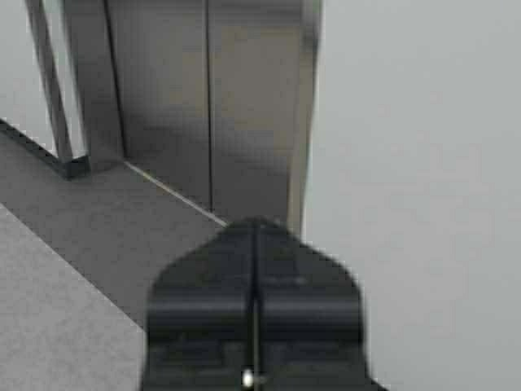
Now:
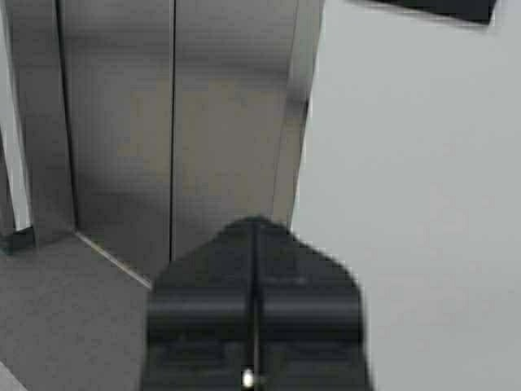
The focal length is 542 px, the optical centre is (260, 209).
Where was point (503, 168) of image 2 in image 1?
[486, 49]
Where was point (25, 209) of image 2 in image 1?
[80, 139]
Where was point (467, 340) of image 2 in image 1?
[461, 207]
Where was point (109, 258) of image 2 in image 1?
[155, 182]
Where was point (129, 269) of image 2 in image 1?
[174, 191]
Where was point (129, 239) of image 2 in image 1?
[173, 163]
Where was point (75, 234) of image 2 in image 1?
[124, 162]
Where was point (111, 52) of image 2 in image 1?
out of view
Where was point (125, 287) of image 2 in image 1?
[171, 206]
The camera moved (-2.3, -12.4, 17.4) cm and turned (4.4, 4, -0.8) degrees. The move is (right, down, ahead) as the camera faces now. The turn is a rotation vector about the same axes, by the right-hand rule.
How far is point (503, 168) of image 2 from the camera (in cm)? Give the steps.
Match in image 1: (486, 49)
Lens distortion: small
Corrected for the turn = (486, 49) rotated by (-4.4, -4, 0.8) degrees = (441, 100)
Parallax in y = 100 − 168 = -68 px
Pixels from centre = 100 − 209 = -109 px
Depth = (focal length × move down − pixels from centre × move ahead) / parallax = (542 × (-12.4) − (-109) × 17.4) / (-68) = (-6720.8 − (-1896.6)) / (-68) = -4824.2 / (-68) = 70.9 cm
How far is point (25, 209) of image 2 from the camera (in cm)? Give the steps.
Match in image 1: (80, 139)
Lens distortion: small
Corrected for the turn = (80, 139) rotated by (-4.4, -4, 0.8) degrees = (39, 177)
Parallax in y = 177 − 209 = -32 px
Pixels from centre = 177 − 209 = -32 px
Depth = (focal length × move down − pixels from centre × move ahead) / parallax = (542 × (-12.4) − (-32) × 17.4) / (-32) = (-6720.8 − (-556.8)) / (-32) = -6164 / (-32) = 192.6 cm
